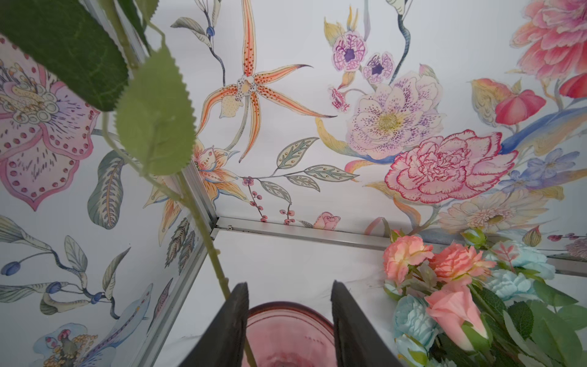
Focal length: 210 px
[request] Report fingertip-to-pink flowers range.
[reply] ~27.5 cm
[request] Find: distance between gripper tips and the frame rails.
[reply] ~35.2 cm
